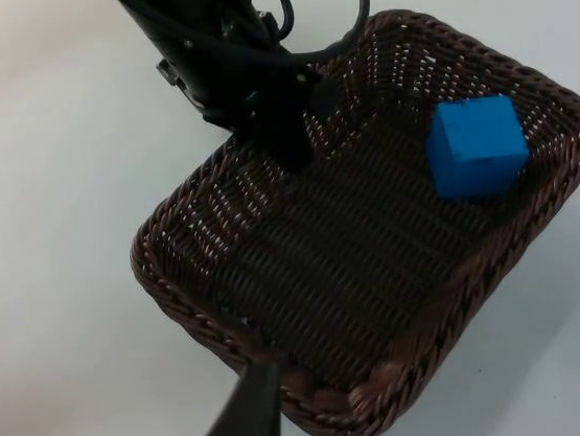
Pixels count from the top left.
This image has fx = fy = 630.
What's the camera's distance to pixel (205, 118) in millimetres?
400
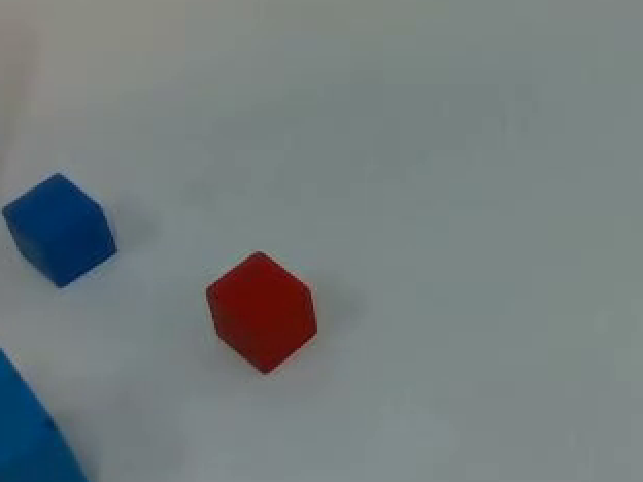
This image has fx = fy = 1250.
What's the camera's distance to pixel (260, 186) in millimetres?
555
